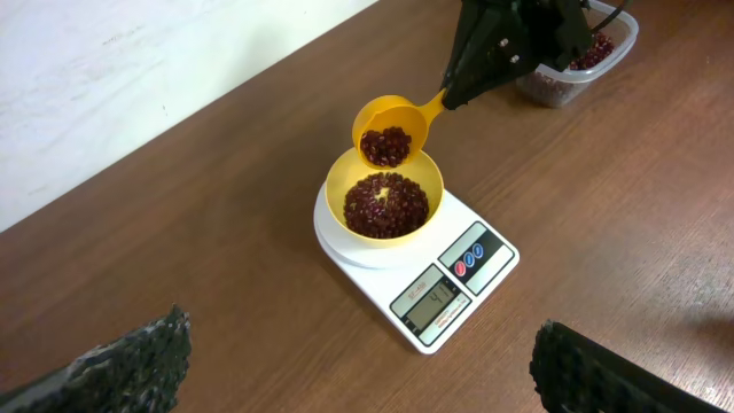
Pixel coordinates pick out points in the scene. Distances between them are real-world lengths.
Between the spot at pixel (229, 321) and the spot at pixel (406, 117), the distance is 29 cm.
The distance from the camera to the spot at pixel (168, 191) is 50 cm.
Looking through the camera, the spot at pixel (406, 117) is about 31 cm away.
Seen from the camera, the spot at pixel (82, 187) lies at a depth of 51 cm.
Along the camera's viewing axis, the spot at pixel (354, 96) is 56 cm out.
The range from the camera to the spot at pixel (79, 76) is 44 cm.
